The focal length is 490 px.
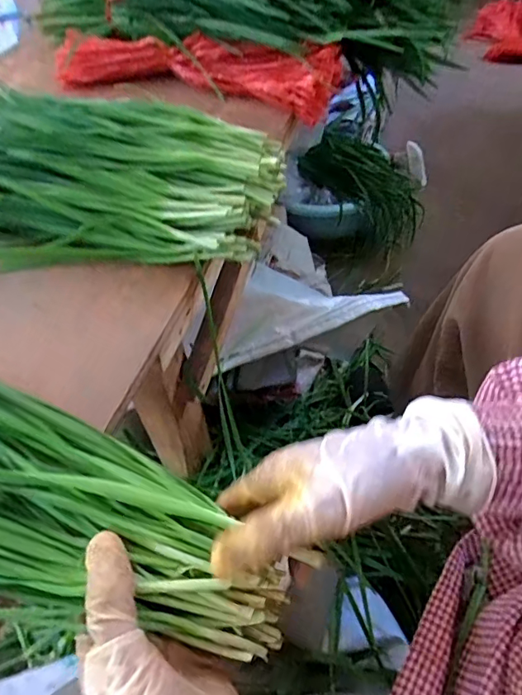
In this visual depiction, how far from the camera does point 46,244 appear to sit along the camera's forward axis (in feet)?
1.316

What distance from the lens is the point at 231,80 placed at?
1.759ft

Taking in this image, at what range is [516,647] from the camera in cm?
27.9

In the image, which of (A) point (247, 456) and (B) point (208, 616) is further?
(A) point (247, 456)

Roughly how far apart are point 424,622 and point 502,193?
1012mm

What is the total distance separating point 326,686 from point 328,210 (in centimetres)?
74.1

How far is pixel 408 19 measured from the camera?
531 millimetres

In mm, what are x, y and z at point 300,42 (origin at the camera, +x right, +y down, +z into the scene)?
(41, -316, 511)

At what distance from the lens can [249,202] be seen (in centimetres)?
38.1

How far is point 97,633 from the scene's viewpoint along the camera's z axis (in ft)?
0.660

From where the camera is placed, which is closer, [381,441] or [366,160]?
[381,441]

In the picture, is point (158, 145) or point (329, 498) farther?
point (158, 145)

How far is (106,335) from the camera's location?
358 mm

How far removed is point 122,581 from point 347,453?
118 millimetres

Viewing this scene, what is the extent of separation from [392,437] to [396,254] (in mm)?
793

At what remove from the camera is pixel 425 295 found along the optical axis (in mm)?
1037

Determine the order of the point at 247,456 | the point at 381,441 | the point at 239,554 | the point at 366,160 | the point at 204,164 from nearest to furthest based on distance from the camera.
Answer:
the point at 239,554, the point at 381,441, the point at 204,164, the point at 247,456, the point at 366,160

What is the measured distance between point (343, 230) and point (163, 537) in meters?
0.808

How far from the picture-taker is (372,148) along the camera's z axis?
93.3cm

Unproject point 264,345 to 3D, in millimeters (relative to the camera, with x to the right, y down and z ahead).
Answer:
(4, -2, 559)

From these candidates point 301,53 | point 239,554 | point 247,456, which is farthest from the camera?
point 247,456

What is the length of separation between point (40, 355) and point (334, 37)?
0.422 meters

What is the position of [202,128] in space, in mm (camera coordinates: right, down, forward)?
(-47, -178, 402)
